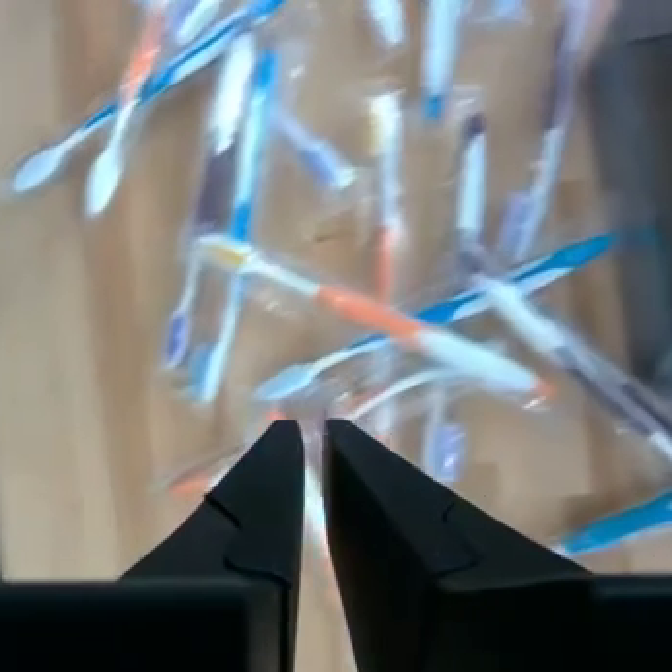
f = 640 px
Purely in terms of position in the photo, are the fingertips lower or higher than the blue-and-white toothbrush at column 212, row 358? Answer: lower
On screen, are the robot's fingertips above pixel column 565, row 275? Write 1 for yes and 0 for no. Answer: 0
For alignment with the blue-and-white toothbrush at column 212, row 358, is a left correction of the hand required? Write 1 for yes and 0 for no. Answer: 1
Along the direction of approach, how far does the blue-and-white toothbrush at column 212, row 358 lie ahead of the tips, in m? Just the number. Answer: 0.210
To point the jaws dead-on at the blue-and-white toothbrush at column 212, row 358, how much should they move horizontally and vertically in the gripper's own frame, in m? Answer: left 0.037; down 0.067
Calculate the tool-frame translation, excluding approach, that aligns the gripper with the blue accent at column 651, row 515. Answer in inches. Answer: right 6.6; down 4.7
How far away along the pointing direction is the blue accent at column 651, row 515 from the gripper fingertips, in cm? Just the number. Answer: 14.5
